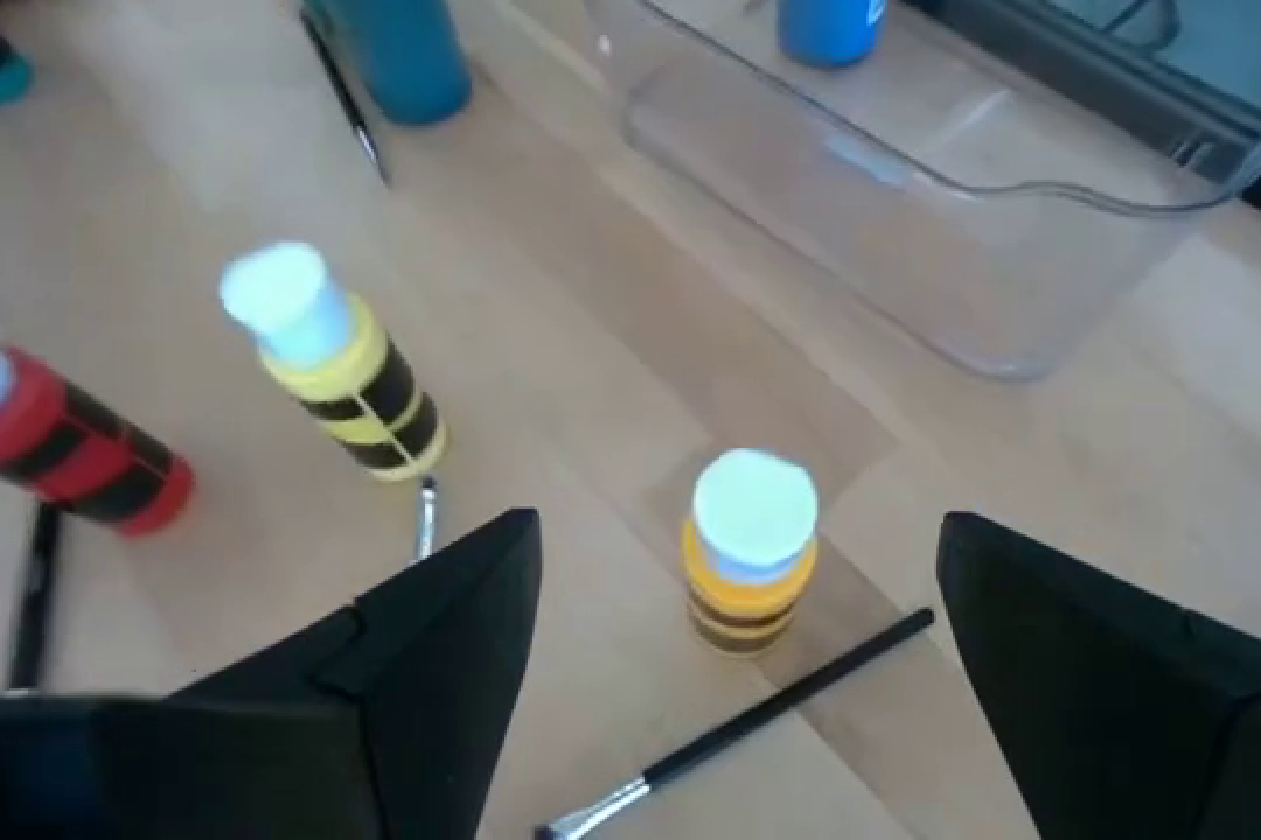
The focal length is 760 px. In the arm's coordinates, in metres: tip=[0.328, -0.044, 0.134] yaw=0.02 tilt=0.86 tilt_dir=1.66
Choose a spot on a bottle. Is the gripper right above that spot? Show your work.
Bottle: at (750, 551)
Spot straight below the gripper: (748, 693)
Gap right in the picture ~ 0.001 m
Gap up in the picture ~ 0.014 m
Picture right, in the arm's axes = (cos(yaw), sin(yaw)) = (cos(0.02), sin(0.02)) = (1.000, 0.020)
Picture up, in the arm's axes = (-sin(yaw), cos(yaw)) = (-0.020, 1.000)
Move = gap right * picture right + gap up * picture up = 0.001 * (1.000, 0.020) + 0.014 * (-0.020, 1.000) = (0.001, 0.014) m
Target = tip + move = (0.328, -0.044) + (0.001, 0.014) = (0.329, -0.030) m
Distance to move = sqrt(0.001**2 + 0.014**2) = 0.014 m
Lined up (within 0.02 m)? 0.014 < 0.02, so yes
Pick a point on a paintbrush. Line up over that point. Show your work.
Paintbrush: at (741, 731)
Spot straight below the gripper: (748, 693)
Gap right in the picture ~ -0.002 m
Gap up in the picture ~ -0.011 m
Picture right, in the arm's axes = (cos(yaw), sin(yaw)) = (cos(0.02), sin(0.02)) = (1.000, 0.020)
Picture up, in the arm's axes = (-sin(yaw), cos(yaw)) = (-0.020, 1.000)
Move = gap right * picture right + gap up * picture up = -0.002 * (1.000, 0.020) + (-0.011) * (-0.020, 1.000) = (-0.002, -0.011) m
Target = tip + move = (0.328, -0.044) + (-0.002, -0.011) = (0.326, -0.055) m
Distance to move = sqrt((-0.002)**2 + (-0.011)**2) = 0.011 m
Lined up already (within 0.02 m)? 0.011 < 0.02, so yes
